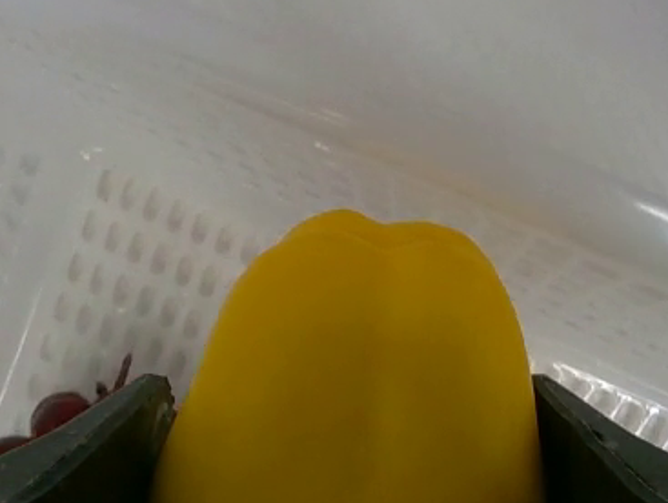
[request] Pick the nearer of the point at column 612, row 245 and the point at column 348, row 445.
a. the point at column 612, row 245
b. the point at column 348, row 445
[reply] b. the point at column 348, row 445
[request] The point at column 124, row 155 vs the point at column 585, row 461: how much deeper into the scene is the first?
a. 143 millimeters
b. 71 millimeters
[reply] a. 143 millimeters
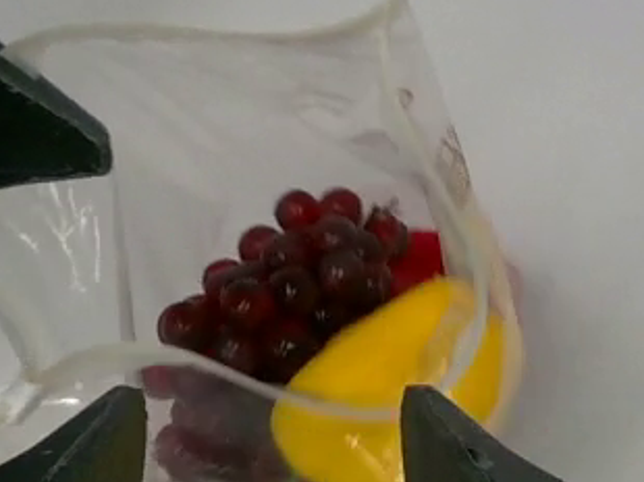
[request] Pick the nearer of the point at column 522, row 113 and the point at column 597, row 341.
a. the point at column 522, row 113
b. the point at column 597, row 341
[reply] b. the point at column 597, row 341
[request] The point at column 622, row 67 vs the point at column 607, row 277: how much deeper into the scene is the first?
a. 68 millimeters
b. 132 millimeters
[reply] a. 68 millimeters
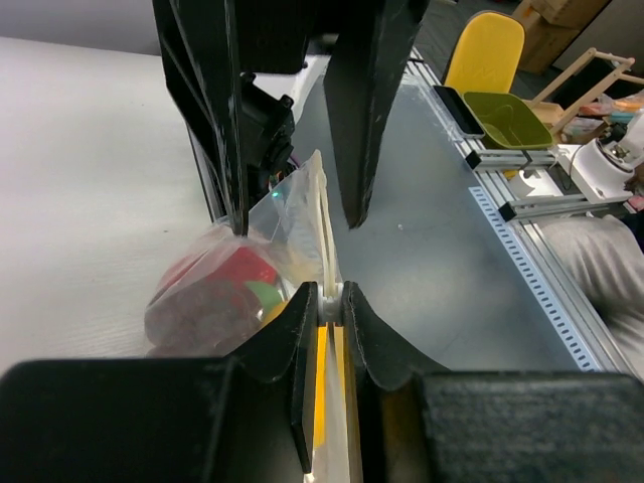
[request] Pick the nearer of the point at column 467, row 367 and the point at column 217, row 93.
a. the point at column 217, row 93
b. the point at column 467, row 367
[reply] a. the point at column 217, row 93
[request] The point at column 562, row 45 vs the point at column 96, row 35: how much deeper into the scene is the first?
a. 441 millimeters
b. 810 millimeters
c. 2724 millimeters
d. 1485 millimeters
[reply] c. 2724 millimeters
